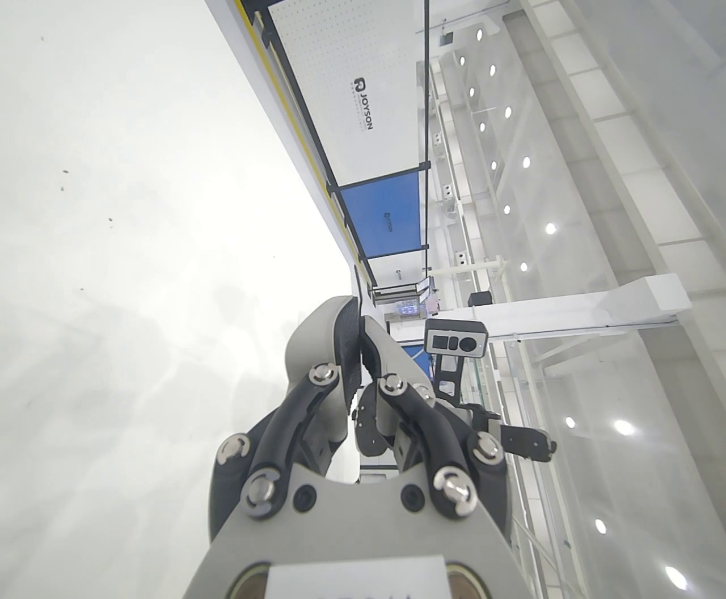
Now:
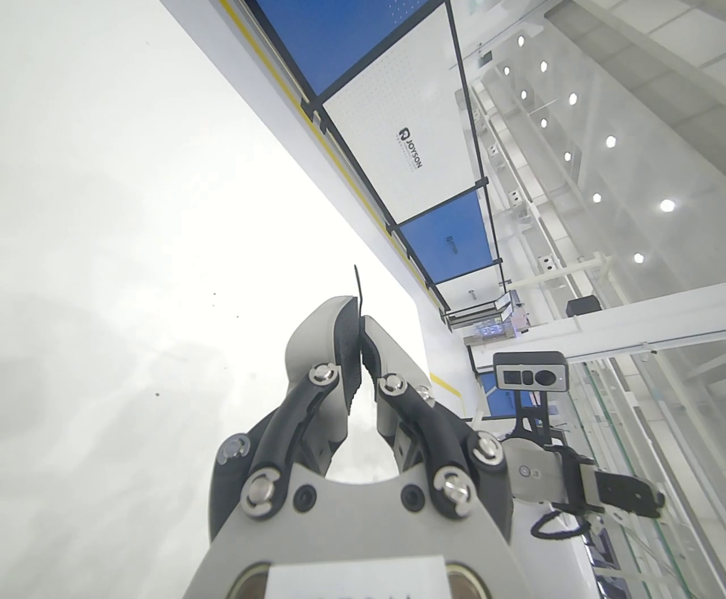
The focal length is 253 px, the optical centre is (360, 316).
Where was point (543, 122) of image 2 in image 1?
[482, 126]
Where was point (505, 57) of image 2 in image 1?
[463, 45]
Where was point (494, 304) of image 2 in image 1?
[415, 286]
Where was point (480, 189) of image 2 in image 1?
[422, 172]
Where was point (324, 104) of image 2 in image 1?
[270, 8]
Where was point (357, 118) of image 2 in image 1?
[311, 46]
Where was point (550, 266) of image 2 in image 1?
[463, 261]
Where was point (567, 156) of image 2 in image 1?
[493, 165]
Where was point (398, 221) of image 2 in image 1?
[340, 183]
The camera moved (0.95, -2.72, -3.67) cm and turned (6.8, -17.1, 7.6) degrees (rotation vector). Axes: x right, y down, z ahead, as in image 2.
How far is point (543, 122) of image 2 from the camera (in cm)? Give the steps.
Match in image 1: (482, 126)
Lens distortion: small
Without the rotation = (482, 126) rotated by (-6.8, 17.1, -7.6) degrees = (546, 118)
Disparity in y = 118 - 122 = -4 px, too small to triangulate
Depth by eye: about 458.2 cm
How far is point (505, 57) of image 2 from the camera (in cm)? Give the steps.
Match in image 1: (463, 45)
Lens distortion: small
Without the rotation = (463, 45) rotated by (-6.8, 17.1, -7.6) degrees = (506, 53)
Disparity in y = 53 - 57 = -4 px, too small to triangulate
Depth by eye: about 451.7 cm
